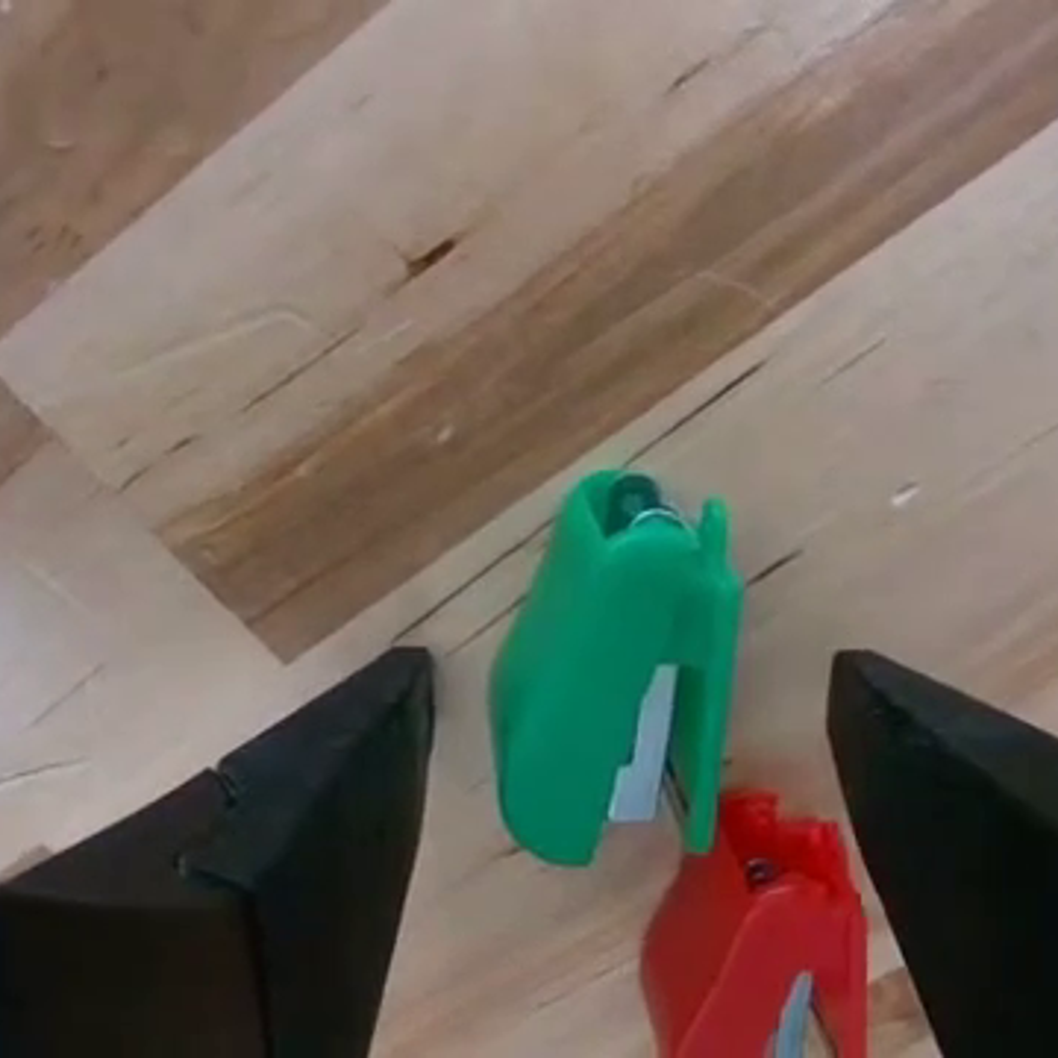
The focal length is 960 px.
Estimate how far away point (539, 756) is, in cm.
9.1
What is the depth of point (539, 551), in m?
0.10
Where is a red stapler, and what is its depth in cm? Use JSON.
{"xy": [756, 927], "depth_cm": 9.9}
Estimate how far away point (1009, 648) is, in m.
0.10
